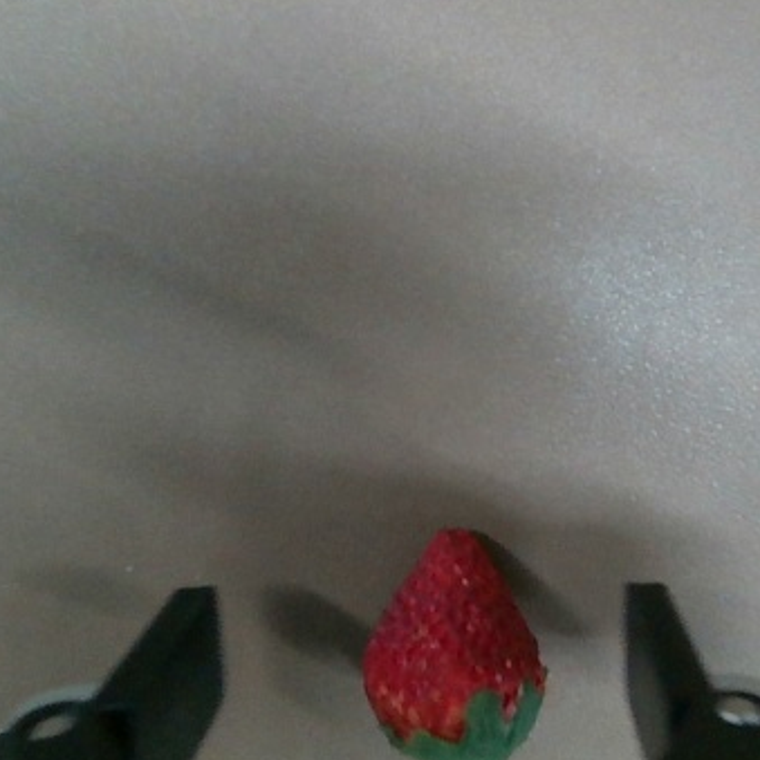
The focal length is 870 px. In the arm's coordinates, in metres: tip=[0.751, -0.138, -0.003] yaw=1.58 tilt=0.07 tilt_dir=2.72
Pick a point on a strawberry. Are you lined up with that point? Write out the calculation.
Strawberry: at (453, 653)
Spot straight below the gripper: (423, 626)
Error right in the image ~ 0.005 m
Error up in the image ~ 0.004 m
Image right, in the arm's axes = (cos(yaw), sin(yaw)) = (cos(1.58), sin(1.58)) = (-0.009, 1.000)
Image up, in the arm's axes = (-sin(yaw), cos(yaw)) = (-1.000, -0.009)
Move = error right * image right + error up * image up = 0.005 * (-0.009, 1.000) + 0.004 * (-1.000, -0.009) = (-0.004, 0.005) m
Goal = tip + move = (0.751, -0.138) + (-0.004, 0.005) = (0.747, -0.133) m
Length of the move = sqrt((-0.004)**2 + 0.005**2) = 0.006 m
Lined up (within 0.02 m)? 0.006 < 0.02, so yes
